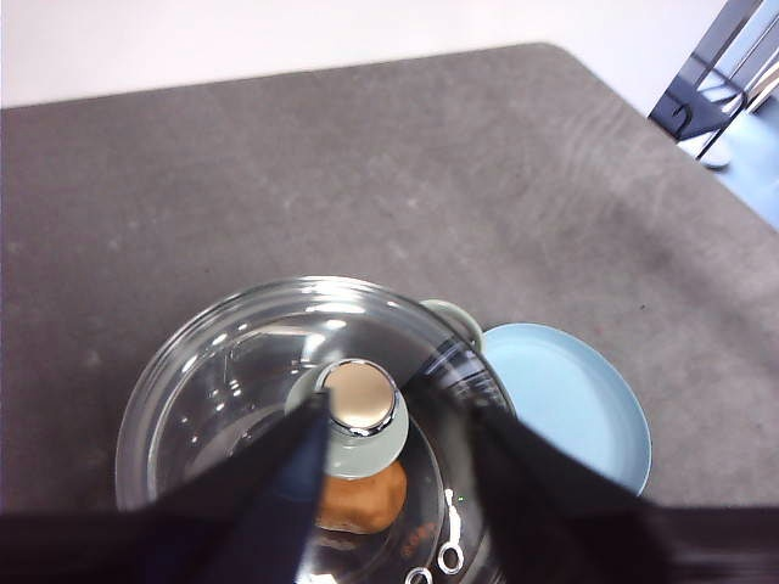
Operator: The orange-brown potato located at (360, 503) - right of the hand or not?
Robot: no
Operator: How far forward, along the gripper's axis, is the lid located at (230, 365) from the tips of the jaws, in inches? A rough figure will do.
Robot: Ignoring sideways offset, the lid located at (230, 365) is ahead of the fingertips along the gripper's pointing direction by 8in.
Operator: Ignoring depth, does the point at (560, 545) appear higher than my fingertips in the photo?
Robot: No.
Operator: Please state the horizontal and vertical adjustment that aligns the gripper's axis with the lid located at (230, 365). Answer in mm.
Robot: The sideways and vertical offset from the gripper's axis to the lid located at (230, 365) is 108mm left and 97mm down.
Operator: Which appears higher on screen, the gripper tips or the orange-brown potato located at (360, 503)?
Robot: The gripper tips are higher in the picture.
